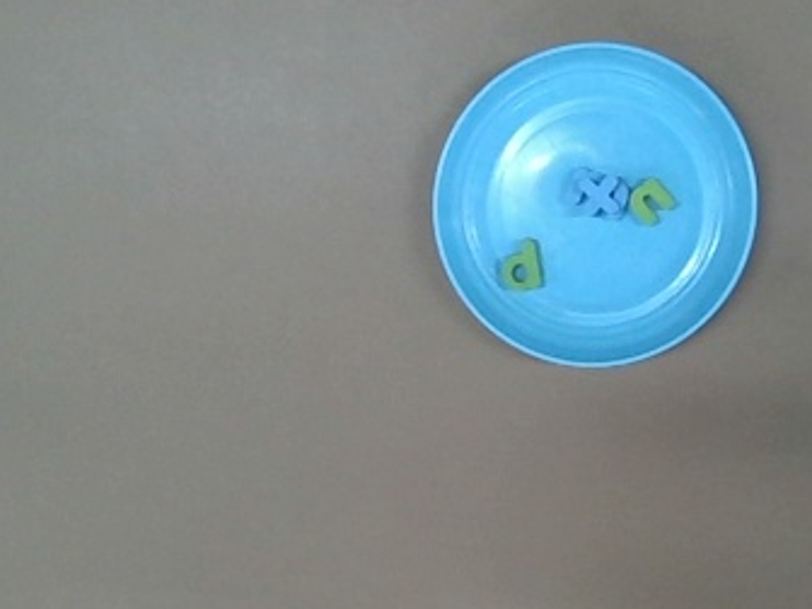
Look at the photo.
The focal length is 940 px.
Edge to edge, the blue plate seen at 595,204 spans 20.0cm.
The camera is separated from the small green foam letter seen at 520,271 by 60.8cm.
